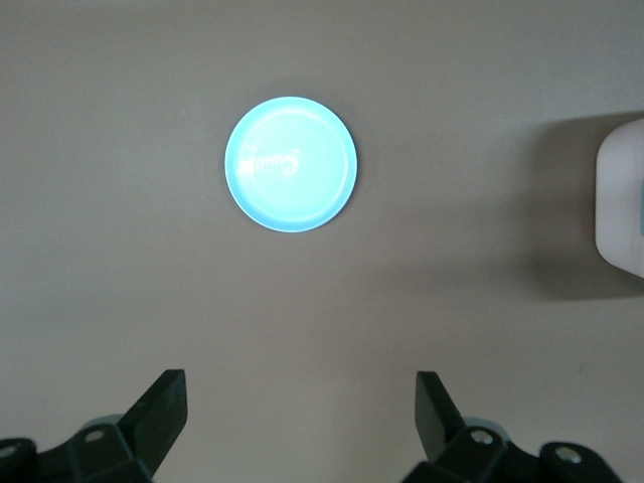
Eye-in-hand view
[request] would 7 inches of forward travel leave the gripper short of the light blue plate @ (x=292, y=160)
True or false?
[reply] true
[request] Does the light blue plate appear on the left or right relative to the tool tip?
[reply] left
[request] Along the tool's up/down axis, how far is the light blue plate from the gripper's pointing line? [inches]
[reply] up by 5.8 inches
